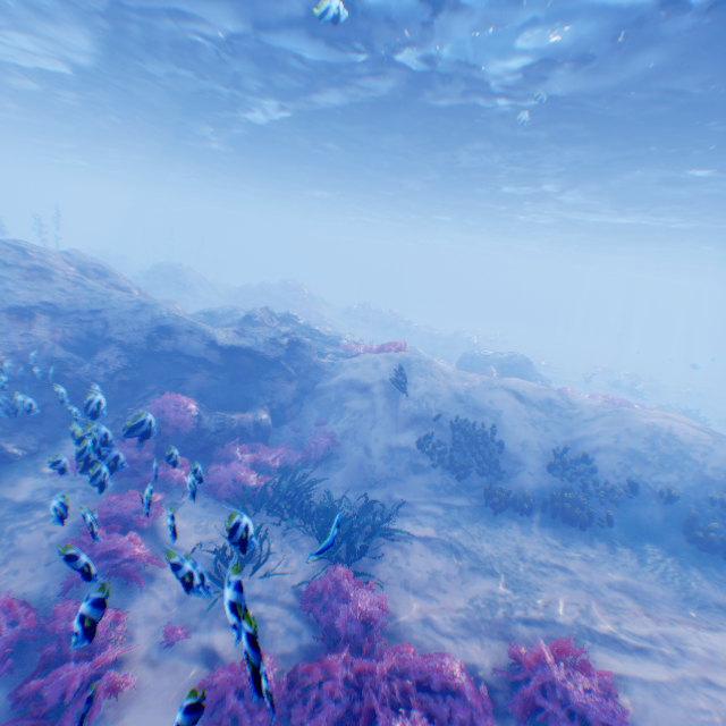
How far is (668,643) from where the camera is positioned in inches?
236

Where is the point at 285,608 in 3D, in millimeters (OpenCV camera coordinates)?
(-1479, 4675, 6910)

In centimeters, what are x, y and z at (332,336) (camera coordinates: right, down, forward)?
(-143, -127, 1725)

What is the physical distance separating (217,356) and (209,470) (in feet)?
13.2

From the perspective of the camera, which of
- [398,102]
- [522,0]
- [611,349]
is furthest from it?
[611,349]

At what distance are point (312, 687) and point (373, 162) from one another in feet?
78.8

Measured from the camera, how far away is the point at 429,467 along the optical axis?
11.7m

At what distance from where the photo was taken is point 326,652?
6016 millimetres

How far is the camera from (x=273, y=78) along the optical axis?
44.7 ft

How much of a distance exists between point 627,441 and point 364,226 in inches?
1978

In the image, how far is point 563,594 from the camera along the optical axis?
280 inches

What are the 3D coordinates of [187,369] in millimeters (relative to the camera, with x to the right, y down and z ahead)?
(-5798, 206, 12008)

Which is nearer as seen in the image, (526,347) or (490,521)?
(490,521)

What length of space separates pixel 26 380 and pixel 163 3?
36.2ft

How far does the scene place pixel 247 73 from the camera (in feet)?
44.3

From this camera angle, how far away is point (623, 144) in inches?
578

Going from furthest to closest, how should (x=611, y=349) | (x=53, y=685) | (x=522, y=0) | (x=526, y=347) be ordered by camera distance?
1. (x=611, y=349)
2. (x=526, y=347)
3. (x=522, y=0)
4. (x=53, y=685)

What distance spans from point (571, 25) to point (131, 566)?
15.3 meters

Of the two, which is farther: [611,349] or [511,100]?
[611,349]

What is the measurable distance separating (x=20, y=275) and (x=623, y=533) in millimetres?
18459

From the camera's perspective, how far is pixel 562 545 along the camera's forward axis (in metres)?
8.73

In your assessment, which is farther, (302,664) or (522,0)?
(522,0)

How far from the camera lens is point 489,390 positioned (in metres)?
13.4
